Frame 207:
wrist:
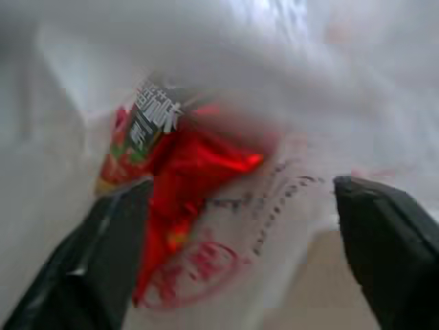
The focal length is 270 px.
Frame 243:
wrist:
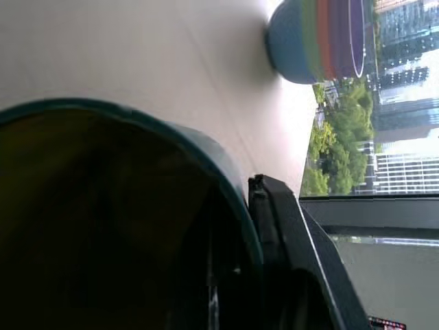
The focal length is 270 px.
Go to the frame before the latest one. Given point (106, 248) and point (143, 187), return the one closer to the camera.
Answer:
point (106, 248)
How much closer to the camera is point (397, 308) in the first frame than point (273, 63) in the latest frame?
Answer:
318 mm
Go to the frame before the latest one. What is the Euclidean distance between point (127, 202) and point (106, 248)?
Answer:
about 17 mm
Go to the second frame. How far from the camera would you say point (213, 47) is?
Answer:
about 250 mm
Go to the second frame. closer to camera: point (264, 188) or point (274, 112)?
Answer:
point (264, 188)
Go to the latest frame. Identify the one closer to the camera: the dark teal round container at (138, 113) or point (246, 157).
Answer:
the dark teal round container at (138, 113)
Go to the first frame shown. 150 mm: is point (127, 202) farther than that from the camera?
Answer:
no
